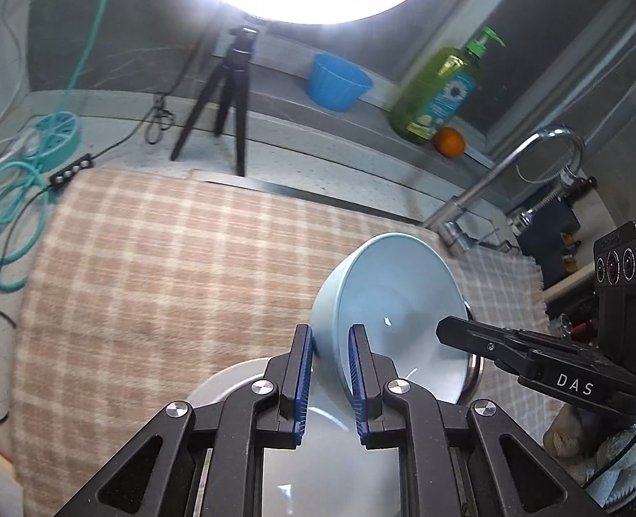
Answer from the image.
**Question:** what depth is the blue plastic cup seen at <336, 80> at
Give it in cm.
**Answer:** 36.9 cm.

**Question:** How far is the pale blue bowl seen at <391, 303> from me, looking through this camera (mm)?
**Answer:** 174 mm.

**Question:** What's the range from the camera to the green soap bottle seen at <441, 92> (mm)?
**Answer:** 389 mm.

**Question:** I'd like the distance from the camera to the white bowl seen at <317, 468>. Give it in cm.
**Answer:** 20.2 cm.

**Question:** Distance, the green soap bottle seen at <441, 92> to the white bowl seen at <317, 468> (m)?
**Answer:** 0.554 m.

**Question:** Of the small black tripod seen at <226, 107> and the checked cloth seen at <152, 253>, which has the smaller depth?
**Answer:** The checked cloth.

